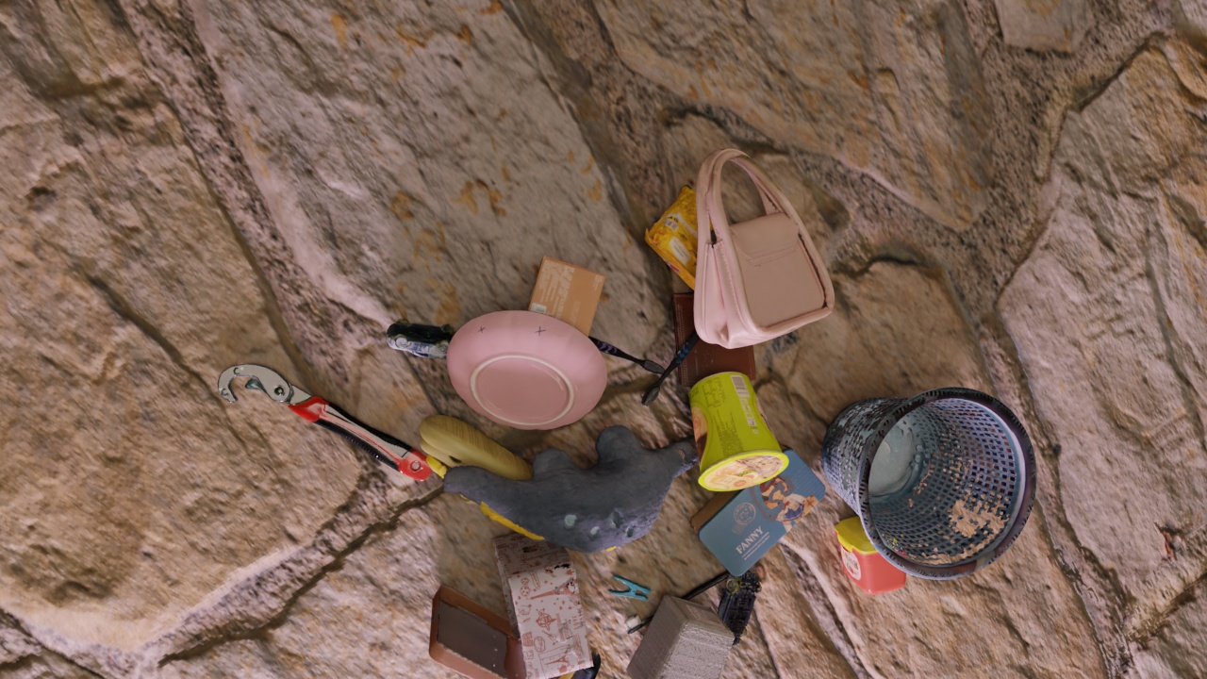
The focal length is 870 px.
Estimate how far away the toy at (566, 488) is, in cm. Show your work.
Edges: (468, 498), (692, 440)
True span ≈ 27.5 cm
Apparent span = sqrt((692 - 468)^2 + (498 - 440)^2) = 231 px
Depth = focal length * true span / apparent span = 870 * 27.5 / 231 = 103.6 cm
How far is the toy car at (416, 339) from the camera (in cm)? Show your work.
Edges: (386, 334), (450, 341)
True span ≈ 7.9 cm
Apparent span = sqrt((450 - 386)^2 + (341 - 334)^2) = 64 px
Depth = focal length * true span / apparent span = 870 * 7.9 / 64 = 107.4 cm
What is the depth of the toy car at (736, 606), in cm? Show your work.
Edges: (757, 573), (732, 644)
True span ≈ 10.0 cm
Apparent span = sqrt((757 - 732)^2 + (644 - 573)^2) = 75 px
Depth = focal length * true span / apparent span = 870 * 10.0 / 75 = 116.0 cm
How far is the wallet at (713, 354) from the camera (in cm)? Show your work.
Edges: (690, 293), (690, 387)
True span ≈ 12.2 cm
Apparent span = 387 - 293 = 94 px
Depth = focal length * true span / apparent span = 870 * 12.2 / 94 = 112.9 cm
